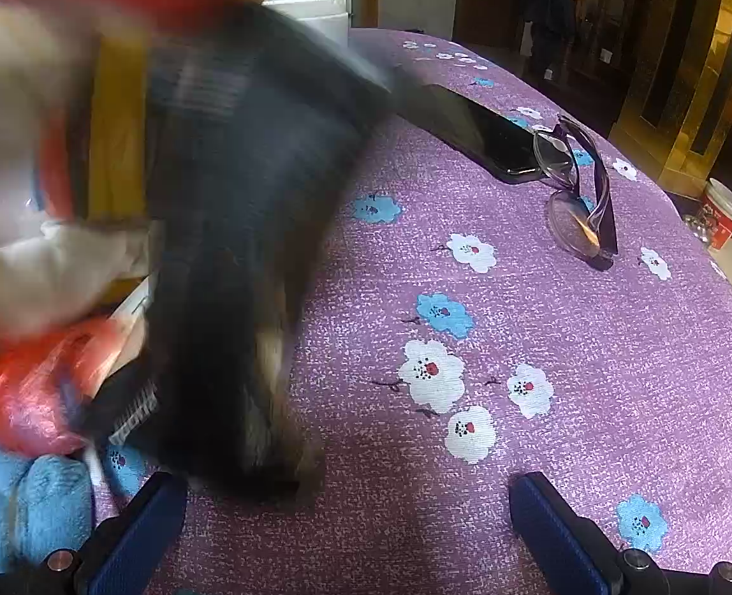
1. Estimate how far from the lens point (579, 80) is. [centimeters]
246.7 cm
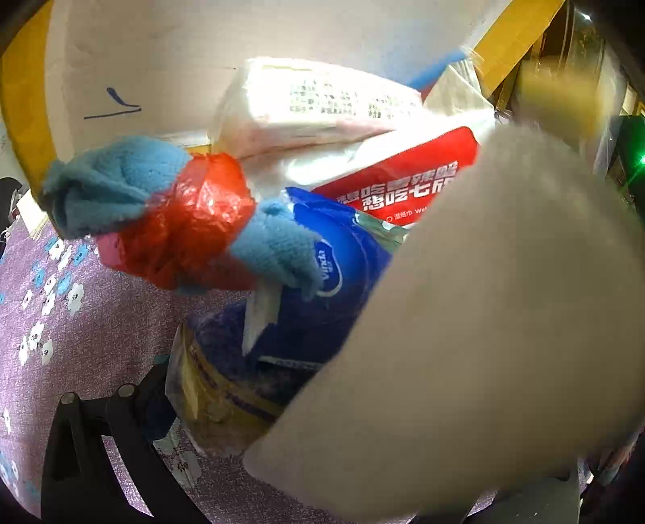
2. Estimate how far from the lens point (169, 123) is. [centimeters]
25.0 cm
